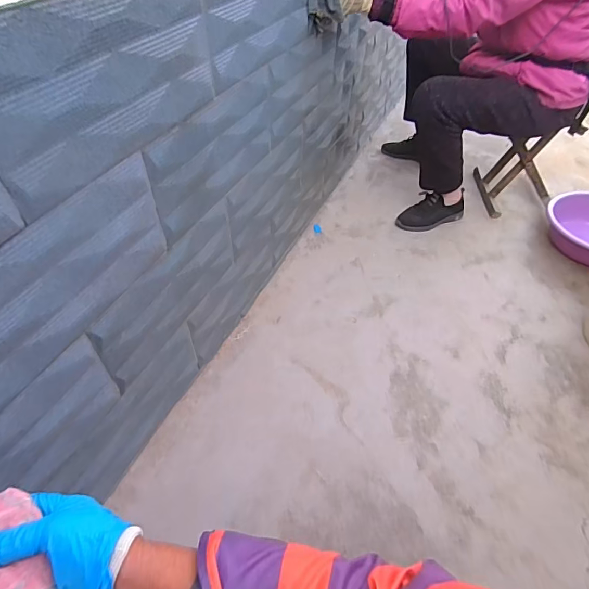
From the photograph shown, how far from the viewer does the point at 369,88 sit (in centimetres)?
174.5

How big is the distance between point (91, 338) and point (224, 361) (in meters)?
0.506

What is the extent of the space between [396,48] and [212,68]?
1.619 metres

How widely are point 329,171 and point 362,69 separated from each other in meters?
0.397

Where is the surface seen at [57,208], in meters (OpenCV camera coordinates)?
(-0.294, -0.107, 0.510)

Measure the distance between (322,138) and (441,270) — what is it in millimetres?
613

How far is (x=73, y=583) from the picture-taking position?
1.048 feet

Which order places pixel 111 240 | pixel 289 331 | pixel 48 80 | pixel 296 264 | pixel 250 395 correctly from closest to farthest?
pixel 48 80 < pixel 111 240 < pixel 250 395 < pixel 289 331 < pixel 296 264

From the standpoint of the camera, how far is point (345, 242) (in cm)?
151.9

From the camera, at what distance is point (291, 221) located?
136.7cm

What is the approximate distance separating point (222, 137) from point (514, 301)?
1.073 meters

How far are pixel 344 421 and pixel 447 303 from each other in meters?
0.551

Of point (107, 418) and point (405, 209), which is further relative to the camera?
point (405, 209)

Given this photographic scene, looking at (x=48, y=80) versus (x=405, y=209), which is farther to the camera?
(x=405, y=209)

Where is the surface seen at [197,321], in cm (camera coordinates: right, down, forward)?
(-22.9, 6.4, 97.7)

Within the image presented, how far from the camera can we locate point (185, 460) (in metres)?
0.948

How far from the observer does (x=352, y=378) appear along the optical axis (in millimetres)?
1113

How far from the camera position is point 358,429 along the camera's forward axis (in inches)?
39.69

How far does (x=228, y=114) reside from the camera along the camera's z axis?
79.5cm

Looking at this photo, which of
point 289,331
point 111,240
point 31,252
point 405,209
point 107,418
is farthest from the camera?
point 405,209

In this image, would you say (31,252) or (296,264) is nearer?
(31,252)

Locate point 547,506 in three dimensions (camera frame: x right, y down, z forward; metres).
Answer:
(0.552, 0.462, 0.907)

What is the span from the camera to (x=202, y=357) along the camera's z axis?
1.066 metres
